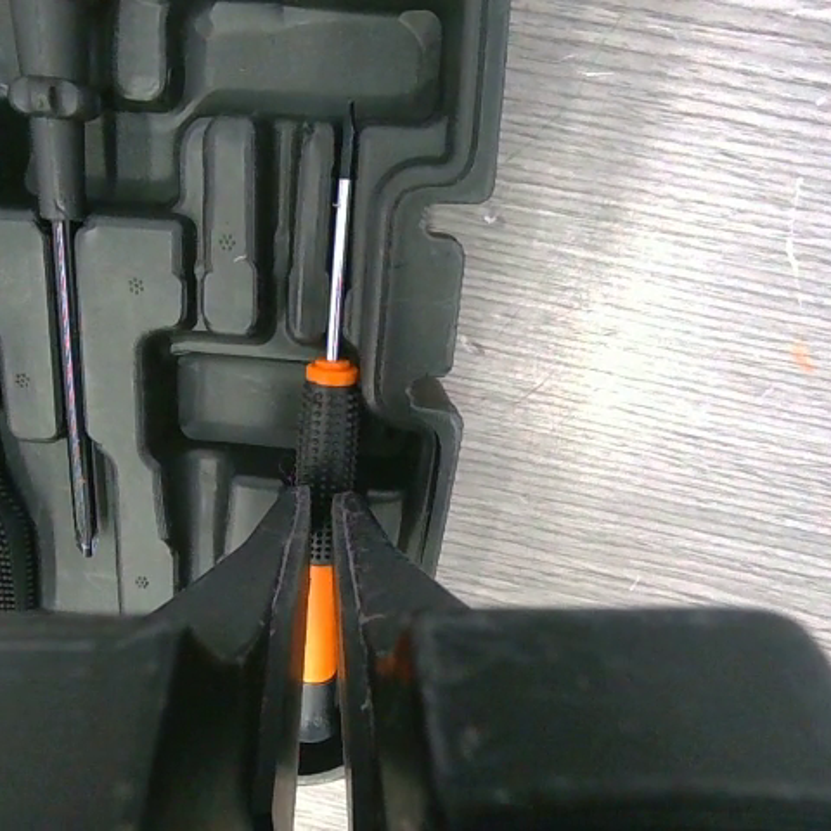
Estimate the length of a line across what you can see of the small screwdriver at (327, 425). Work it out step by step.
True size ≈ 1.2 cm
Edge pixels: (299, 423), (358, 428)
Size in the image = √((358 − 299)² + (428 − 423)²) = 59 px
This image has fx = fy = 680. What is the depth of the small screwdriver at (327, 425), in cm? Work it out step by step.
Distance from the camera = focal length × true size / size in the image = 680 × 1.2 / 59 = 13.8 cm
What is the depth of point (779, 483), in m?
0.165
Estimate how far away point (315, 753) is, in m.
0.169
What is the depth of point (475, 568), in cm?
18.2
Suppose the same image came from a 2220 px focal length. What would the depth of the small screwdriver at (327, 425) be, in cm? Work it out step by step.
Distance from the camera = focal length × true size / size in the image = 2220 × 1.2 / 59 = 45.2 cm
